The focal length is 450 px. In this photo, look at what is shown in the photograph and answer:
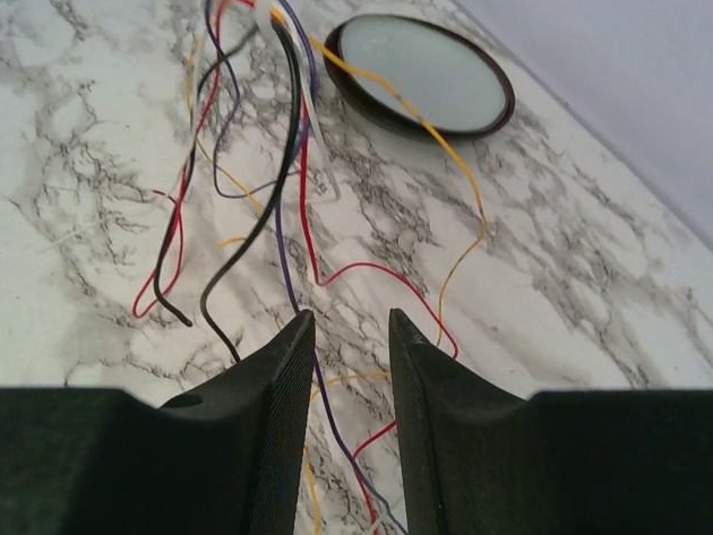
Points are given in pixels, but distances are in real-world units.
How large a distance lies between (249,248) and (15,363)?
152 millimetres

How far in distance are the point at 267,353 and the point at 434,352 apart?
1.57 inches

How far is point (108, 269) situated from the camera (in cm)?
29.0

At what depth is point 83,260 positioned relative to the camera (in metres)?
0.290

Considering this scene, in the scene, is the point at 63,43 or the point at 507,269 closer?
the point at 507,269

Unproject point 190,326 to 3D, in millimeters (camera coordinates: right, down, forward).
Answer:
(-105, 37, 281)

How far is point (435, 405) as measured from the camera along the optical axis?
0.243ft

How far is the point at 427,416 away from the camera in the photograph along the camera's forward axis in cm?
6.5

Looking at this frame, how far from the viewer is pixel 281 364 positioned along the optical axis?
9.8cm

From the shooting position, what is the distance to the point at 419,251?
0.355 meters

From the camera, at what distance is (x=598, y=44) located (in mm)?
511

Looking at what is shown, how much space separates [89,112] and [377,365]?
0.309 m

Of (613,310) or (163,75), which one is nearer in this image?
(613,310)

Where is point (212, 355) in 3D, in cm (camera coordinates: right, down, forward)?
(-8.9, 5.5, 27.4)

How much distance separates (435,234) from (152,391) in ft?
0.779

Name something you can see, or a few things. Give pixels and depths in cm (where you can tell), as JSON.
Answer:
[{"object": "wires", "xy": [275, 197]}, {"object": "pale strap", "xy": [319, 143], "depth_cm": 39.1}, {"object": "round dark-rimmed dish", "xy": [419, 68], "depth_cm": 46.3}]

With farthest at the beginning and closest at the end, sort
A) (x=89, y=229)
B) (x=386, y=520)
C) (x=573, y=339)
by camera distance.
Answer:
(x=573, y=339) → (x=89, y=229) → (x=386, y=520)

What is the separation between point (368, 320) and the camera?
311 mm
